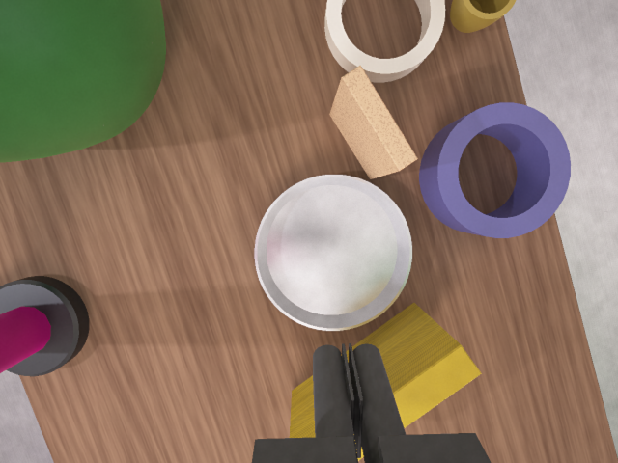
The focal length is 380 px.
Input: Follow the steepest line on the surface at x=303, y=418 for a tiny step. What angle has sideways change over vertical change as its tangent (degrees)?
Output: 0
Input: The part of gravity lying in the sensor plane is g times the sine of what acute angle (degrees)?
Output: 5
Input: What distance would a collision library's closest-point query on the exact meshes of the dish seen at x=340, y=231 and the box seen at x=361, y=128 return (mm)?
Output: 6
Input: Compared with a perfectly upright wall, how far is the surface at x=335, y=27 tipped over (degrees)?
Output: 90
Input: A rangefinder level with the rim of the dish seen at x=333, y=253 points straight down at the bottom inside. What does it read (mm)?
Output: 19
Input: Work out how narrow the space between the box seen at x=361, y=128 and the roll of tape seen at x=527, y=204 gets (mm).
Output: 34
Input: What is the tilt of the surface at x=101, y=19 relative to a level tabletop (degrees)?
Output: 87
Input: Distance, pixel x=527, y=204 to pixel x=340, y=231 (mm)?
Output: 161
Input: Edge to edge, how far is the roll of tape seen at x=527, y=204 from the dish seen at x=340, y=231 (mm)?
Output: 29
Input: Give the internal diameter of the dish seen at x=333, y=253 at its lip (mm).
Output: 136
